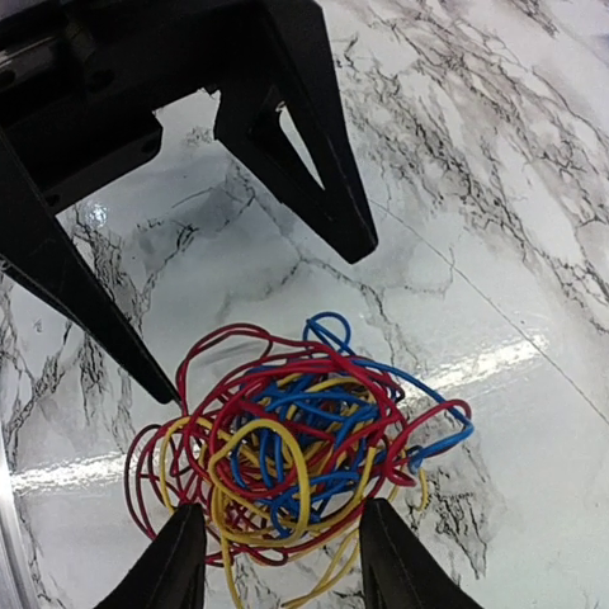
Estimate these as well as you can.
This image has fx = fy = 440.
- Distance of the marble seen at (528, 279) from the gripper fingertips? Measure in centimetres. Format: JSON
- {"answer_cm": 14.9}
